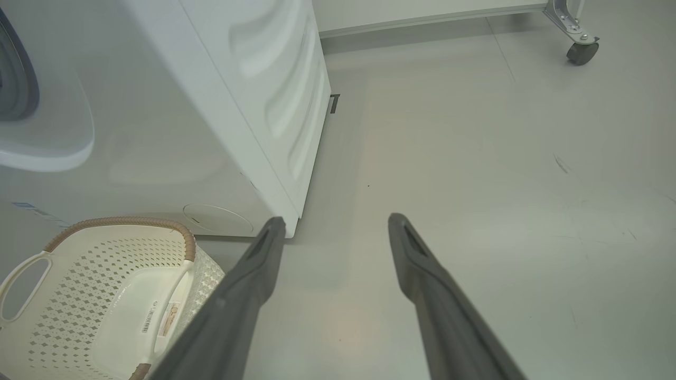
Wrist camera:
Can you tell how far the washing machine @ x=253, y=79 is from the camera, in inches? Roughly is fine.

13

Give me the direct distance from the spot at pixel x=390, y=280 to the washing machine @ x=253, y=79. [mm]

342

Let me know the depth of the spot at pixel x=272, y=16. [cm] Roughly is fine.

36

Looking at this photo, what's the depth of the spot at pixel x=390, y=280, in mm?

401

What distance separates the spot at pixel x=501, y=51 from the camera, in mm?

685

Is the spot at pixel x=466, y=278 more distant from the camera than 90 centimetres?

no

